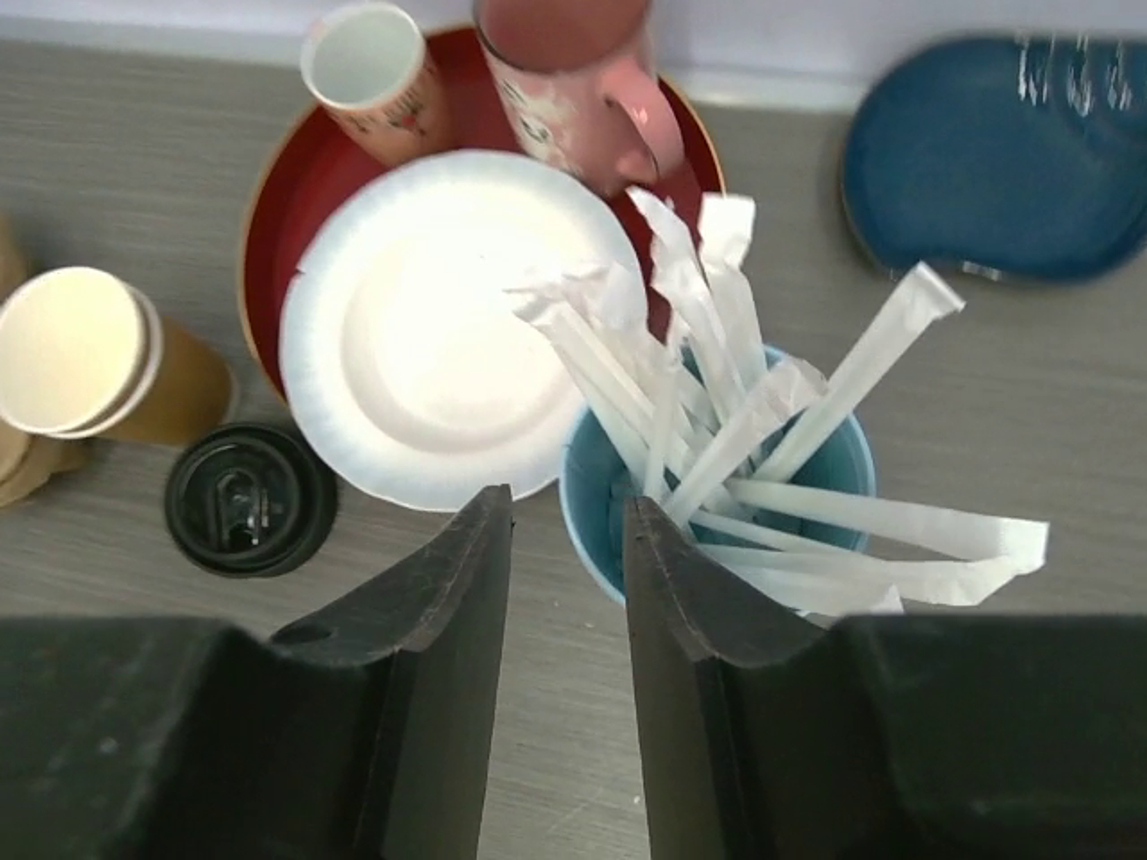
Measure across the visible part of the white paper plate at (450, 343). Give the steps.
Real span: about 20.6 cm
Edge pixels: (383, 498), (504, 155)
Span in the image = sqrt((504 - 383)^2 + (498 - 155)^2) = 364 px
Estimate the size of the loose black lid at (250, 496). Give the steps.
Real span: about 8.4 cm
Edge pixels: (250, 425), (250, 576)
Span in the image = 576 - 425 = 151 px
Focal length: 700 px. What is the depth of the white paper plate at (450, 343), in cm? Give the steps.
Distance from the camera = focal length * real span / span in the image = 700 * 20.6 / 364 = 39.6 cm
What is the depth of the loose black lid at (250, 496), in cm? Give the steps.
Distance from the camera = focal length * real span / span in the image = 700 * 8.4 / 151 = 38.9 cm
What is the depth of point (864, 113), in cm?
39.6
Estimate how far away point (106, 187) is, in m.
0.500
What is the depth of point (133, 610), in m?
0.426
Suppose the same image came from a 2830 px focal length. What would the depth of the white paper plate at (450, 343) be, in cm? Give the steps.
Distance from the camera = focal length * real span / span in the image = 2830 * 20.6 / 364 = 160.2 cm
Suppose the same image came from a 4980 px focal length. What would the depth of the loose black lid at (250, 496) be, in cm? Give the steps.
Distance from the camera = focal length * real span / span in the image = 4980 * 8.4 / 151 = 277.0 cm
